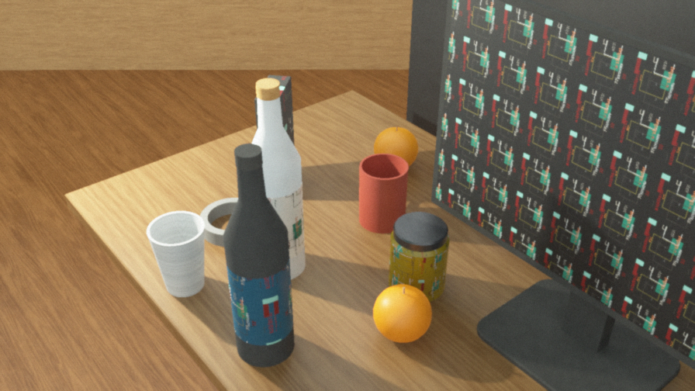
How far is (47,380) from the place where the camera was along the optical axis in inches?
82.12

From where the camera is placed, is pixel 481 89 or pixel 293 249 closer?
pixel 481 89

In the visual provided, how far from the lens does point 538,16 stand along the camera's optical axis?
788mm

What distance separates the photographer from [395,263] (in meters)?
0.987

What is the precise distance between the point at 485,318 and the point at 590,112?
33.1 cm

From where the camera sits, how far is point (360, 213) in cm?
115.3

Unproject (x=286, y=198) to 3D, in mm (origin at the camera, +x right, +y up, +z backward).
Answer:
(-83, -4, -970)

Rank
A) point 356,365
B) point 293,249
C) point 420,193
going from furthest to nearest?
point 420,193 > point 293,249 > point 356,365

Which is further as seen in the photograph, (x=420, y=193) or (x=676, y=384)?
(x=420, y=193)

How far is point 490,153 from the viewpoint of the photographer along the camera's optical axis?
3.038ft

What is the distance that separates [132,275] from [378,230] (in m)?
0.383

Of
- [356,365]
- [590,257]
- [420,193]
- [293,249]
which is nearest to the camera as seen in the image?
[590,257]

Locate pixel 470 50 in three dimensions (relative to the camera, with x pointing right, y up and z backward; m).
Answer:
(0.153, 0.179, -0.888)

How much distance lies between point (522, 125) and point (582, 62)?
122 millimetres

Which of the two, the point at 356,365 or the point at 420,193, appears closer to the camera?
the point at 356,365

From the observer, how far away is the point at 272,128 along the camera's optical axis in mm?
928

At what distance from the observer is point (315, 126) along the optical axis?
1.427 meters

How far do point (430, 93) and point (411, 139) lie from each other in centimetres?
40.3

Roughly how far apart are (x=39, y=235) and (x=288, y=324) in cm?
204.6

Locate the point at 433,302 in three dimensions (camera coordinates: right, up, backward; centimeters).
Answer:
(12.2, -15.2, -101.3)

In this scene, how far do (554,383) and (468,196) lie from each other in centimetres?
27.0

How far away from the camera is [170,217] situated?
101.4 centimetres

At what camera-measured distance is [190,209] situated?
1196mm
